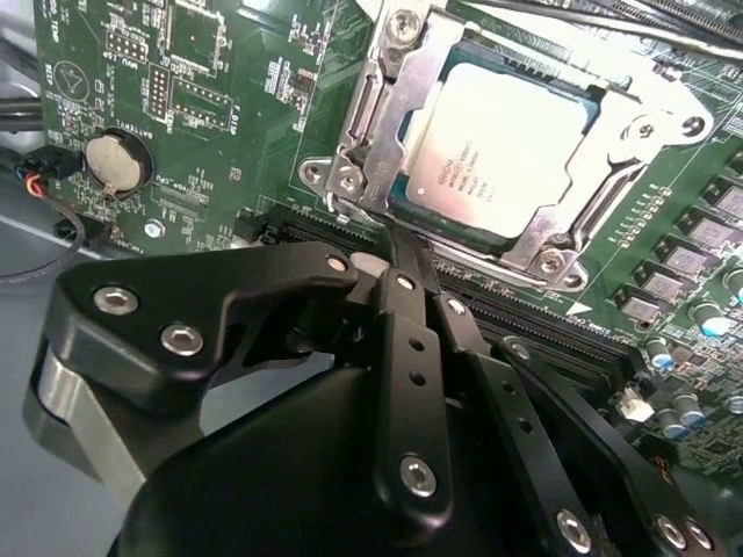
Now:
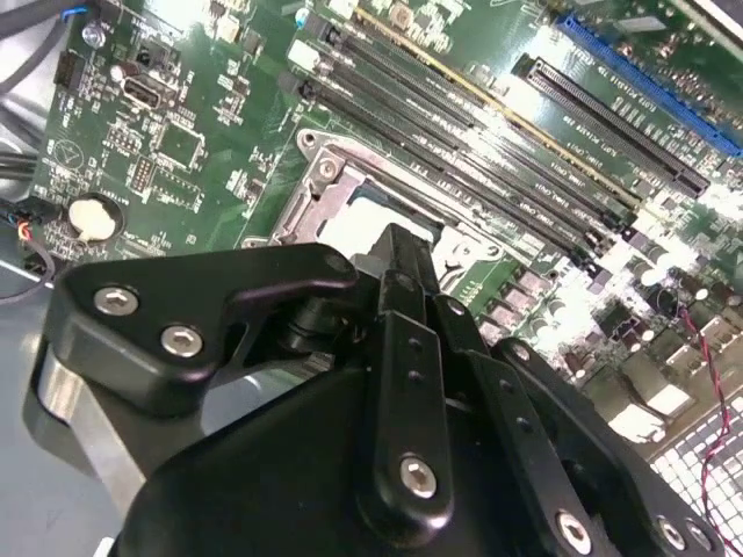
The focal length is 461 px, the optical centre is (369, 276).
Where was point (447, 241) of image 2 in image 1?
[611, 119]
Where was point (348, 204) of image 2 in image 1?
[442, 81]
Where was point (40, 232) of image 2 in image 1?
[68, 190]
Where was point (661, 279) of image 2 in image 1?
out of view
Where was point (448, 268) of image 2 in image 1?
[613, 166]
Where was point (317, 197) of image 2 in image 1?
[393, 79]
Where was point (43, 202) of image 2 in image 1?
[60, 151]
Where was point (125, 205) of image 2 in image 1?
[150, 139]
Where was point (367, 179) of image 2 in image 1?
[467, 30]
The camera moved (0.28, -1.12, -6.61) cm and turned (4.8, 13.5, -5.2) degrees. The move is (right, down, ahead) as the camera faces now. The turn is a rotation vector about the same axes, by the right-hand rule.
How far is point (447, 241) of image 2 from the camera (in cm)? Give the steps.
Match in image 1: (611, 119)
Lens distortion: small
Without the rotation = (611, 119) rotated by (-4.8, -13.5, 5.2) degrees = (492, 188)
Shift in y = 188 - 241 = -53 px
Pixels from centre = 188 - 276 = -88 px
Depth = (focal length * move down - pixels from centre * move ahead) / shift = (461 * (-1.12) - (-88) * (-6.61)) / (-53) = (-516.32 - 581.68) / (-53) = -1098 / (-53) = 20.7 cm
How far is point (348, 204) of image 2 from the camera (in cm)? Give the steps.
Match in image 1: (442, 81)
Lens distortion: small
Without the rotation = (442, 81) rotated by (-4.8, -13.5, 5.2) degrees = (347, 130)
Shift in y = 130 - 204 = -74 px
Pixels from centre = 130 - 276 = -146 px
Depth = (focal length * move down - pixels from centre * move ahead) / shift = (461 * (-1.12) - (-146) * (-6.61)) / (-74) = (-516.32 - 965.06) / (-74) = -1481.38 / (-74) = 20.0 cm
